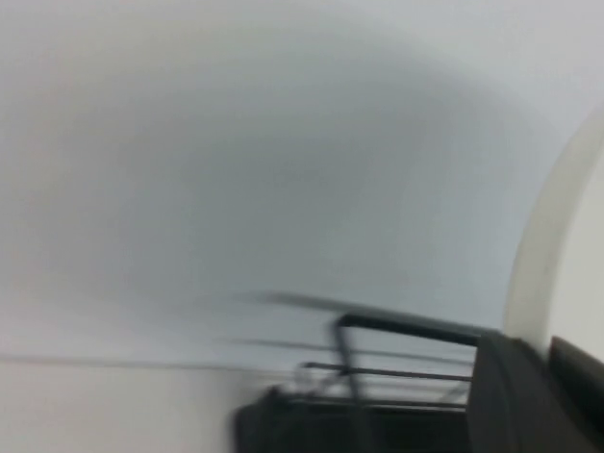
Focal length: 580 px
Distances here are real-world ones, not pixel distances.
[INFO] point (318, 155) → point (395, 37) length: 6.5 centimetres.
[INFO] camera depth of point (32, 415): 35.1 centimetres.
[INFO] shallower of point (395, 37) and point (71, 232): Point (395, 37).
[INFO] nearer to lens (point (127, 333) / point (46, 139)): Point (46, 139).
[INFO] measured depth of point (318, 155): 27.9 centimetres.
